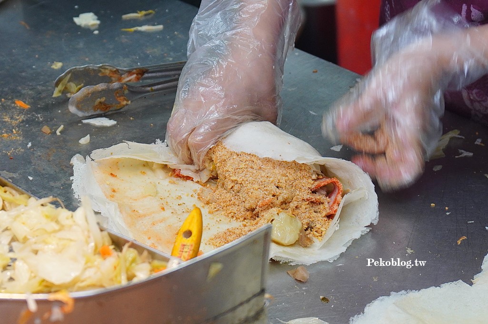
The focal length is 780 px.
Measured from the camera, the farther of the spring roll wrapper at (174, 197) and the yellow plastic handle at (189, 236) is the spring roll wrapper.
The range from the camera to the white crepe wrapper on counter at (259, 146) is 73.6 cm.
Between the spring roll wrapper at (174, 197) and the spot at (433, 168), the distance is 26.5 cm.
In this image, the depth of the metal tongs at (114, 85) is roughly 83.9 cm.
